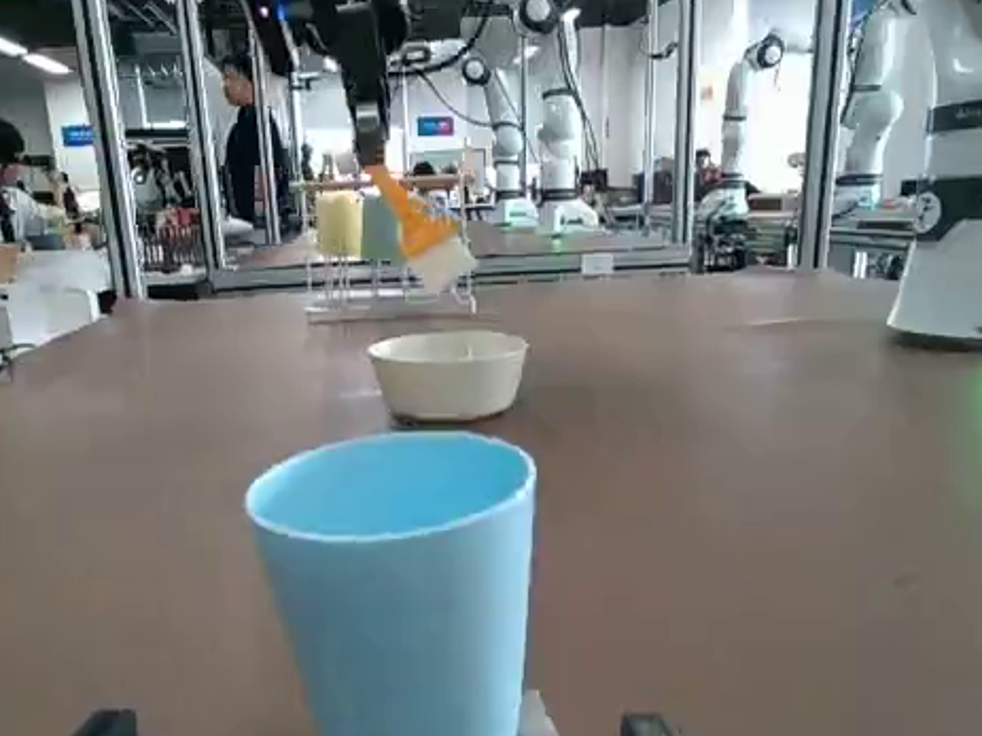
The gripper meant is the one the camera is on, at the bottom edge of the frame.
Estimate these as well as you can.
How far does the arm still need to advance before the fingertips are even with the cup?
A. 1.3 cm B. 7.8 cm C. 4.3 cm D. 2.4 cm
C. 4.3 cm

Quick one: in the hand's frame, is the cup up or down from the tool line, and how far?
Up: 1.0 cm.

